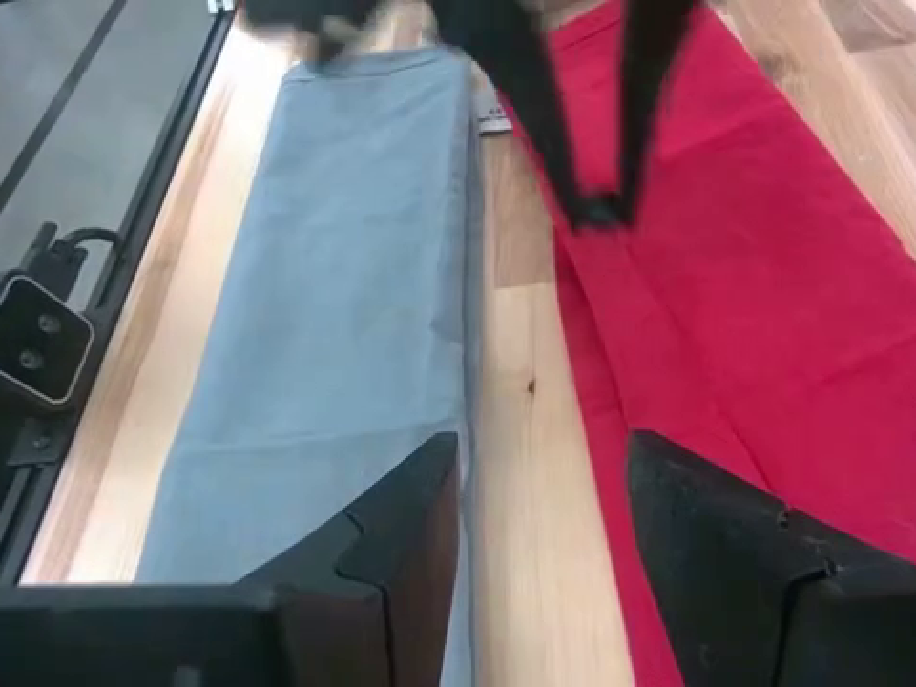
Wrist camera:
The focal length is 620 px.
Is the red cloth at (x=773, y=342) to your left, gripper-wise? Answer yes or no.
no
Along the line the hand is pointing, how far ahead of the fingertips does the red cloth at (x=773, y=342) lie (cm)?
10.6 cm
